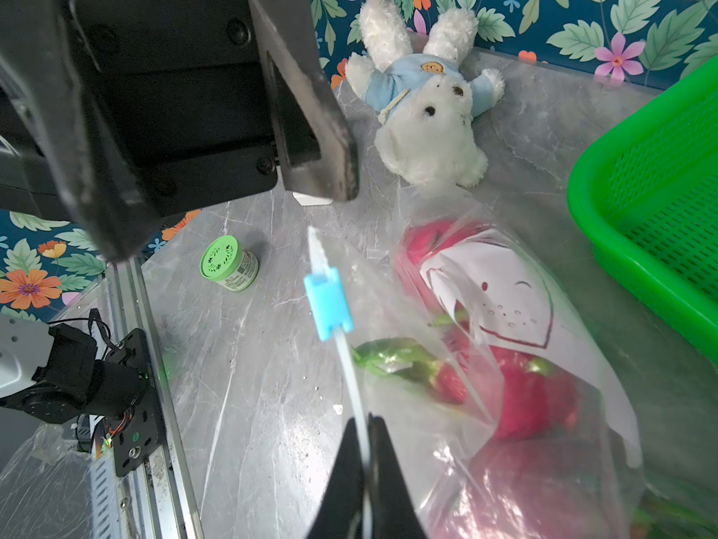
Taking depth into account, what's the distance between the spot at (x=494, y=110) and the spot at (x=487, y=113)? Give it in inches. Answer in a sentence.
Answer: The Euclidean distance from the spot at (x=494, y=110) to the spot at (x=487, y=113) measures 0.4 inches.
Could you figure out which of the spot at (x=136, y=345) and the spot at (x=682, y=34) is farther away? Answer in a sentence.
Answer: Between the spot at (x=136, y=345) and the spot at (x=682, y=34), the object deeper in the scene is the spot at (x=136, y=345).
For my depth test, please say which of the spot at (x=599, y=194) and the spot at (x=494, y=110) is the farther object. Answer in a sentence.
Answer: Checking the spot at (x=599, y=194) against the spot at (x=494, y=110), the farther from the camera turns out to be the spot at (x=494, y=110).
Give the depth of the spot at (x=255, y=409) relative to the camera. Give it in inches. Answer in a sentence.
Answer: In this image, the depth of the spot at (x=255, y=409) is roughly 14.7 inches.
Need depth of the spot at (x=487, y=113) from the camera. Give it in inches. Answer in a sentence.
Answer: The spot at (x=487, y=113) lies at roughly 17.7 inches from the camera.
At what distance from the camera does the spot at (x=78, y=428) appear? Give it in inches. Tell me briefly.
Answer: The depth of the spot at (x=78, y=428) is 17.9 inches.
